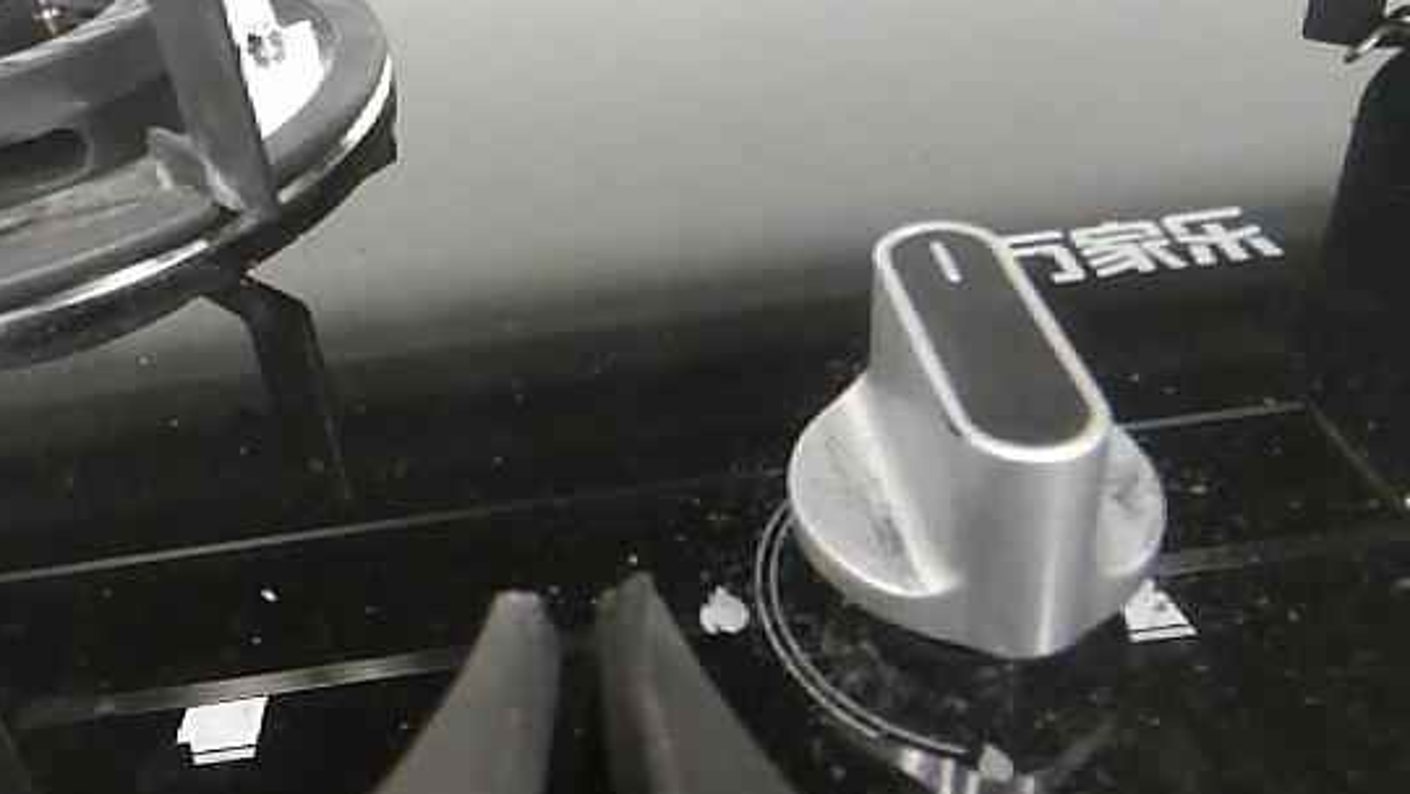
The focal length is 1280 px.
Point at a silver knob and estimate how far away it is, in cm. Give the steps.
Position in the image: (972, 492)
Edge pixels: (921, 633), (1050, 314)
Size in pixels = √((1050 − 921)² + (633 − 314)²) = 344 px
True size ≈ 3.8 cm
Distance from the camera = focal length × true size ÷ size in pixels = 1280 × 3.8 ÷ 344 = 14.1 cm
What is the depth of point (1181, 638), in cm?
15.2
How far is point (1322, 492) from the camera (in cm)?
16.9
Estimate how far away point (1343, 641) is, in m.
0.150
